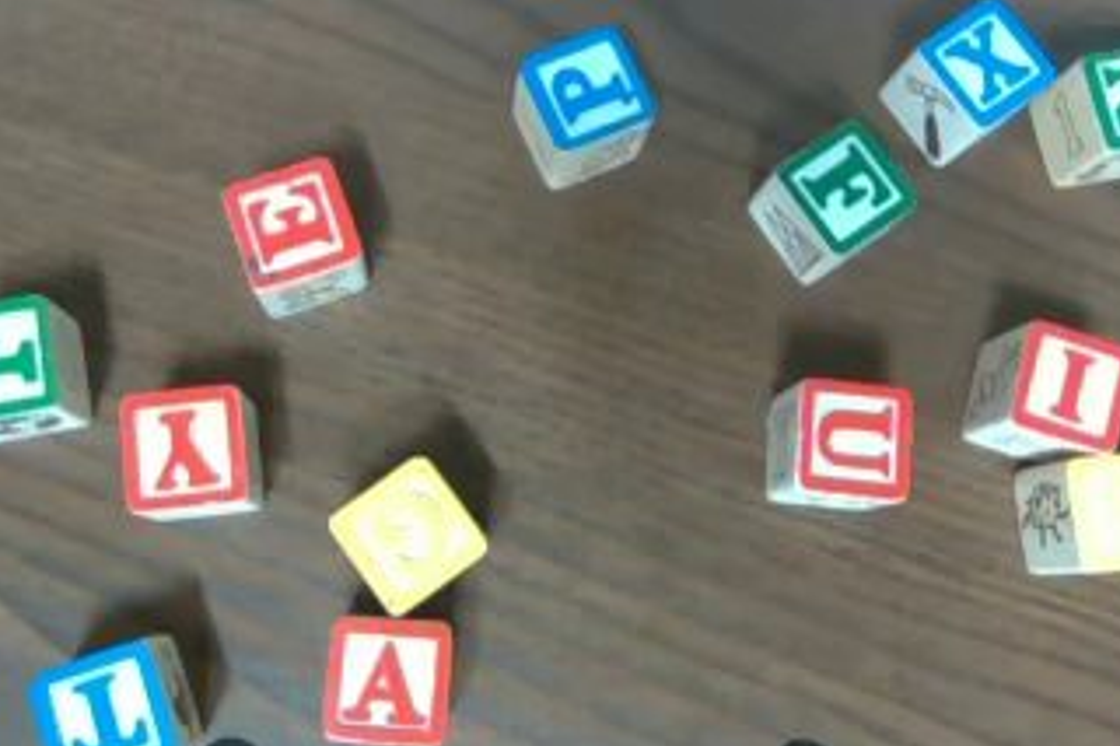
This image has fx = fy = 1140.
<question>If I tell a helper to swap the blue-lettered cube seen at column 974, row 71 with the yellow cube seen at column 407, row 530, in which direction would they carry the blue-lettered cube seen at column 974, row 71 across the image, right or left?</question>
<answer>left</answer>
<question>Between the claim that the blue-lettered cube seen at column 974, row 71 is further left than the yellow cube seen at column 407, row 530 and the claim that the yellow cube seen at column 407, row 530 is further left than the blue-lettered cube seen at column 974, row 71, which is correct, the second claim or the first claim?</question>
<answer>the second claim</answer>
